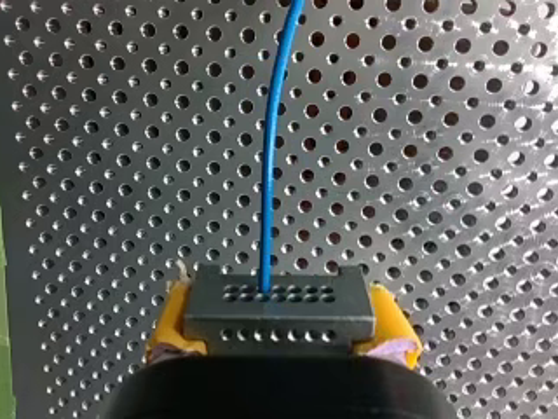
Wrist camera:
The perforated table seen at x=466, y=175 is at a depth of 32 cm.
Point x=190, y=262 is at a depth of 36 cm.
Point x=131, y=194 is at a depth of 35 cm.
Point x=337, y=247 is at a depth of 34 cm.
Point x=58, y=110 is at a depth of 34 cm.
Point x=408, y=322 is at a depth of 35 cm.
